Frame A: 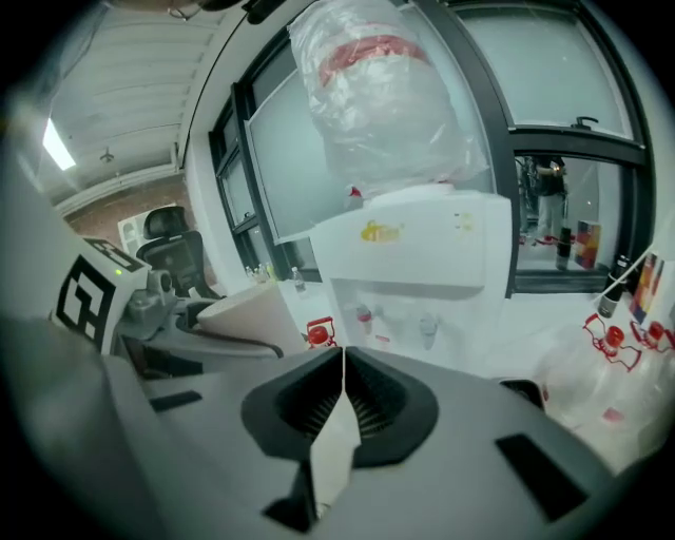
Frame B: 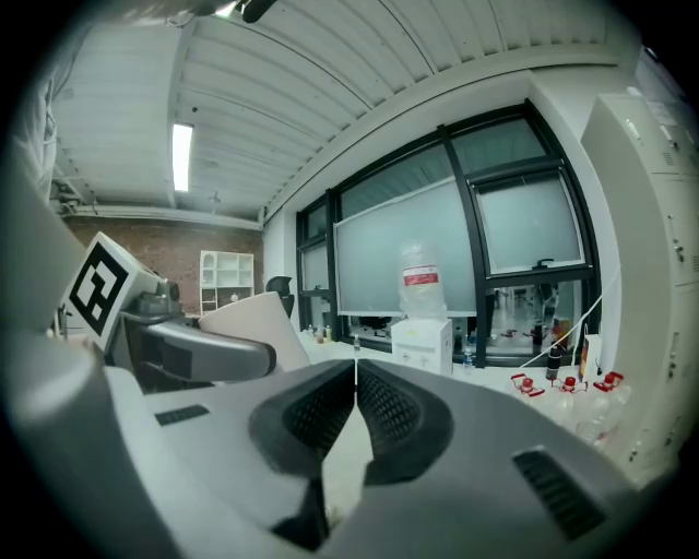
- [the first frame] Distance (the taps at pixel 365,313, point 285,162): 48in
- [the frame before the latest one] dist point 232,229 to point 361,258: 88in
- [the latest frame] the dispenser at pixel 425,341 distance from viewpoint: 31in
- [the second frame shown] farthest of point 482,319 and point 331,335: Point 331,335
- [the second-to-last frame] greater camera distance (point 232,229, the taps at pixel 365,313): Point 232,229
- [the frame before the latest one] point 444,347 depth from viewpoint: 9in
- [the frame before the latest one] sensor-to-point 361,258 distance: 9in
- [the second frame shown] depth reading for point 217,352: 3in
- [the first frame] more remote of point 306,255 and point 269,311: Point 306,255
